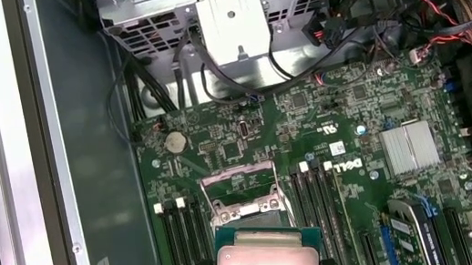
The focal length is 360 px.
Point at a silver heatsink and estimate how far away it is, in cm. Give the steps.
Position in the image: (409, 145)
Edge pixels: (386, 155), (433, 140)
Apparent size = √((433 - 386)² + (155 - 140)²) = 49 px
True size ≈ 4.6 cm
Depth = focal length × true size / apparent size = 360 × 4.6 / 49 = 33.8 cm
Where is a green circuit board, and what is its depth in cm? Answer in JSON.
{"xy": [310, 143], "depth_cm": 34.1}
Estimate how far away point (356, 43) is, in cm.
34.6
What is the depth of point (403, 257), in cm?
29.8
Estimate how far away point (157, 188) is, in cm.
33.9
